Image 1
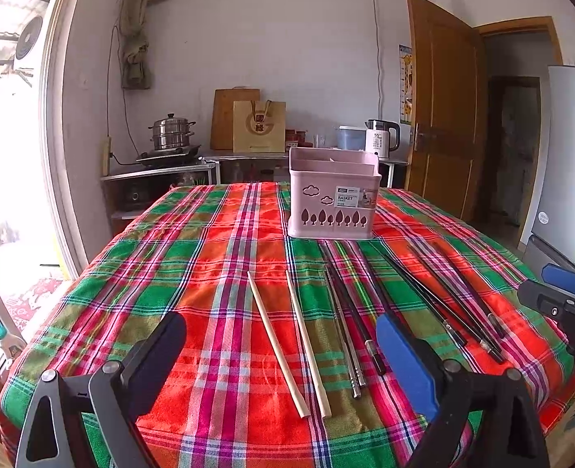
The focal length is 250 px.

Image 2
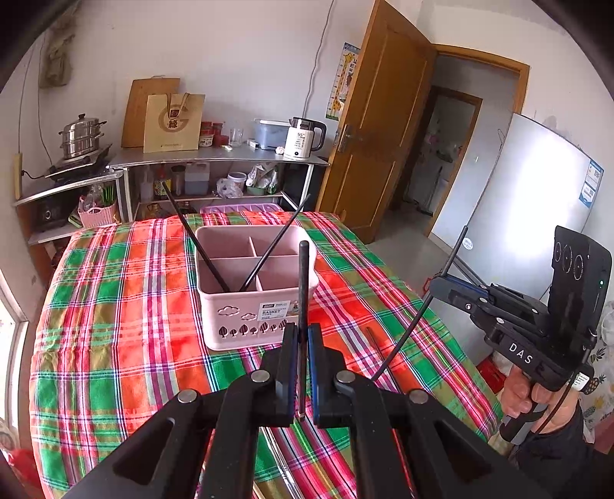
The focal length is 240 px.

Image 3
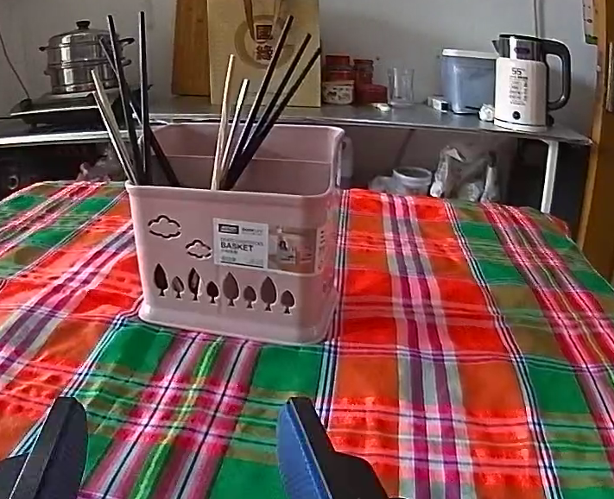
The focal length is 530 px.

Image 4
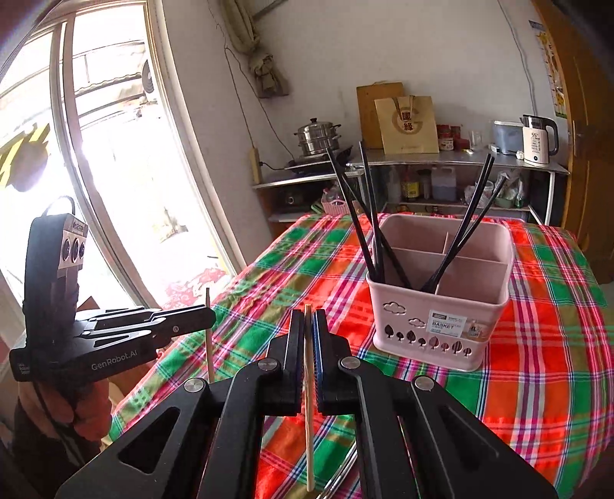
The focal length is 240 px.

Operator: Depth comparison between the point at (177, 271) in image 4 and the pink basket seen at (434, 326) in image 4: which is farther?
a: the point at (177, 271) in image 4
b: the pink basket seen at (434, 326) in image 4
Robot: a
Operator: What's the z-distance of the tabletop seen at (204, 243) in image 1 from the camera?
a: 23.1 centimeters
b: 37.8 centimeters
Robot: b
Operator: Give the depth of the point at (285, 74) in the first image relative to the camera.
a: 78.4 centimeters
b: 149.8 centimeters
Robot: b
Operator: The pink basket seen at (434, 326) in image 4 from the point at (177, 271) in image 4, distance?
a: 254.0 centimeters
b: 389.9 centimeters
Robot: a
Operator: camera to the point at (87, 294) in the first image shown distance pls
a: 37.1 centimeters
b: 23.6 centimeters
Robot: b
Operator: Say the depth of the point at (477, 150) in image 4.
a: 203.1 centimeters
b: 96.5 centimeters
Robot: b
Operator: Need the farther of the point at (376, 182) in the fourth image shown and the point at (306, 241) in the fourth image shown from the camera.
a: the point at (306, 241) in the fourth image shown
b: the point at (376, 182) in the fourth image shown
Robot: b
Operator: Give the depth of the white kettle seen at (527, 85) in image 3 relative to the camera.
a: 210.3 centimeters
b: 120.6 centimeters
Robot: b
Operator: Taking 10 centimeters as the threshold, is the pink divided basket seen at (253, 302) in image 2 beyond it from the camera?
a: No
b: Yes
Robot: b
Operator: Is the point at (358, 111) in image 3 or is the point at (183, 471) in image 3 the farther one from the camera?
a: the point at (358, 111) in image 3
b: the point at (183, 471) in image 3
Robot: a
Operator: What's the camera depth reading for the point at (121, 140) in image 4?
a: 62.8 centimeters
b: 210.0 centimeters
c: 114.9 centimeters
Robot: b
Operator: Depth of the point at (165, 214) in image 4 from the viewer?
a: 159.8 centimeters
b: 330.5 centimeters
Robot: b
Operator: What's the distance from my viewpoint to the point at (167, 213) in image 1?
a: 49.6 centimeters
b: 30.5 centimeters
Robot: a
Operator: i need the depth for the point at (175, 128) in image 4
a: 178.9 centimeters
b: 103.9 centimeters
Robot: b
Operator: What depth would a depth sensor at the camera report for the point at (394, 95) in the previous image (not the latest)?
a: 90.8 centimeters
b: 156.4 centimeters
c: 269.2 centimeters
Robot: b
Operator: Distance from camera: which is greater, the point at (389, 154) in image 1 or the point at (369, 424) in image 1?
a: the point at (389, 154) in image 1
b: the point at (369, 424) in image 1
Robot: a
